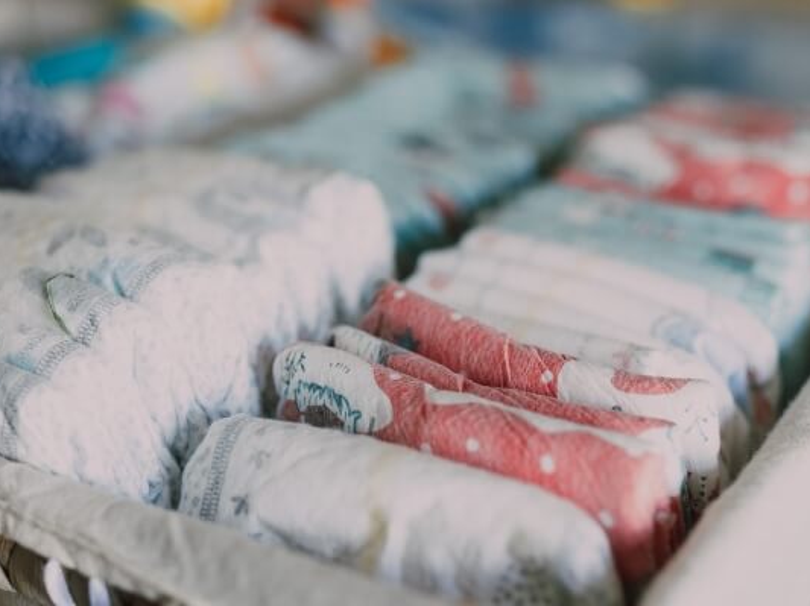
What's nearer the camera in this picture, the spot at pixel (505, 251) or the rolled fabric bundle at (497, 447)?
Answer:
rolled fabric bundle at (497, 447)
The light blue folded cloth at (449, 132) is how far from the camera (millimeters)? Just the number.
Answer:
675
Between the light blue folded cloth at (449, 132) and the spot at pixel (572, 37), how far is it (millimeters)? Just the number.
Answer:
246
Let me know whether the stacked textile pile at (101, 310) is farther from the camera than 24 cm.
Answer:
Yes
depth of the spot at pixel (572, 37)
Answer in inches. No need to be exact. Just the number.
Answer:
35
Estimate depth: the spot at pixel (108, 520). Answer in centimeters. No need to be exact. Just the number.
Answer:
42
